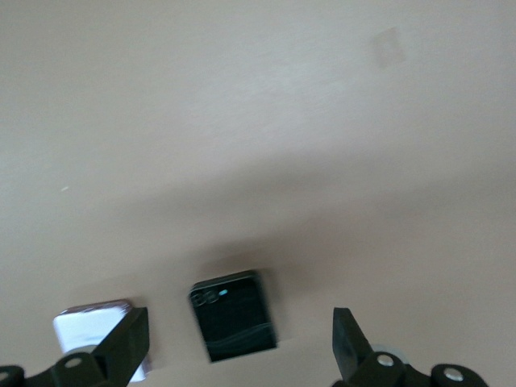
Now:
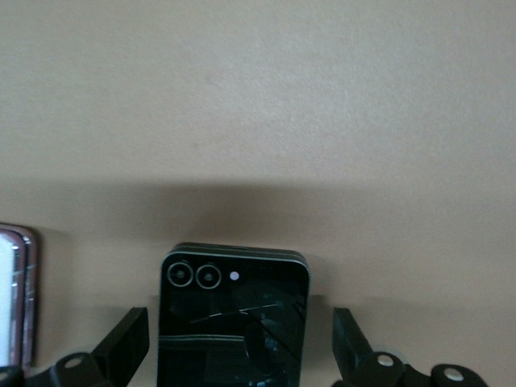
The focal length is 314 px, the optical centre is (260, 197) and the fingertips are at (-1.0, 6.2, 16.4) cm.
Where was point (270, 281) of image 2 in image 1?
[241, 289]
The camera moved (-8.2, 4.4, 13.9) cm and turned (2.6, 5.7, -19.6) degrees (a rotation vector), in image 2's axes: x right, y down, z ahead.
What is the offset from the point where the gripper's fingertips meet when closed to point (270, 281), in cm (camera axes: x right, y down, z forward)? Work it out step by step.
Match in image 1: (241, 289)
Lens distortion: small
Without the rotation = (241, 289) rotated by (-2.6, -5.7, 19.6) degrees = (176, 289)
Disparity in x = 176 - 270 = -94 px
Pixels from centre = 176 - 260 = -84 px
Depth = (focal length * move right - pixels from centre * move ahead) / disparity = (314 * (-8.2) - (-84) * 13.9) / (-94) = (-2574.8 - (-1167.6)) / (-94) = -1407.2 / (-94) = 15.0 cm
Right of the camera = (x - centre x) * depth / focal length = (270 - 260) * 15.0 / 314 = 0.5 cm
Down from the camera = (y - centre y) * depth / focal length = (281 - 197) * 15.0 / 314 = 4.0 cm
Offset = (right, down, depth) - fingertips = (0.5, 4.0, 15.0) - (-1.0, 6.2, 16.4) = (1.5, -2.2, -1.4) cm
Would the fingertips close on that exact spot? no
